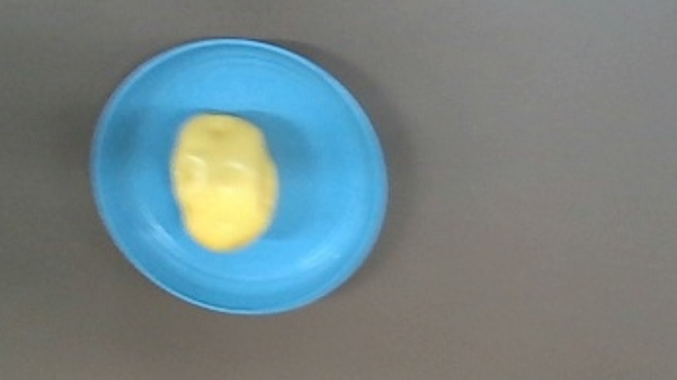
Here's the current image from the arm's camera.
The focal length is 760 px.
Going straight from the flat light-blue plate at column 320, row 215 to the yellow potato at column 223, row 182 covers 0.084 m.
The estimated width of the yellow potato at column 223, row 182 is 0.067 m.
